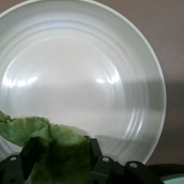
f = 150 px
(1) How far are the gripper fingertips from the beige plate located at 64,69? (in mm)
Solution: 88 mm
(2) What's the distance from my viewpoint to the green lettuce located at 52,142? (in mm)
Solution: 149 mm
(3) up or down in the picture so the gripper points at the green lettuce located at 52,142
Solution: Up
